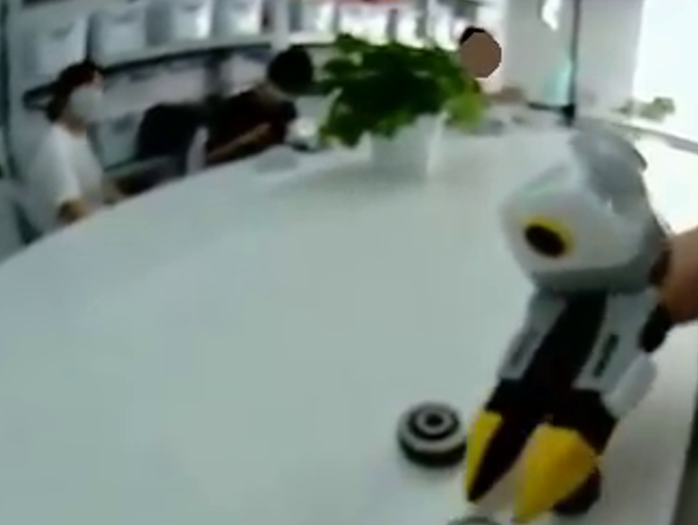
(1) What's the z-distance of the spot at pixel <428, 482> from the camera? Answer in a sentence.
Solution: From the viewpoint of this photo, the spot at pixel <428, 482> is 23.6 centimetres away.
(2) Can you estimate how far the spot at pixel <288, 143> is from the spot at pixel <428, 482>? Answer in a sentence.
Solution: The spot at pixel <428, 482> and the spot at pixel <288, 143> are 118.9 centimetres apart.
(3) Estimate the camera's range to the spot at pixel <288, 143>. Answer in a sentence.
Solution: Along the camera's viewing axis, the spot at pixel <288, 143> is 130.4 centimetres out.
(4) Determine the distance from the spot at pixel <591, 364> to the spot at pixel <167, 249>. Answer in a sentence.
Solution: Measured point to point, the spot at pixel <591, 364> and the spot at pixel <167, 249> are 61.9 centimetres apart.
(5) Estimate how far from the lens the spot at pixel <167, 249> is. Answer in a sentence.
Solution: From the lens, the spot at pixel <167, 249> is about 66.5 centimetres away.
(6) Measure how far the spot at pixel <629, 7> and the spot at pixel <249, 284> are from each other. Answer in a sentence.
Solution: The actual distance between the spot at pixel <629, 7> and the spot at pixel <249, 284> is close to 525.5 centimetres.
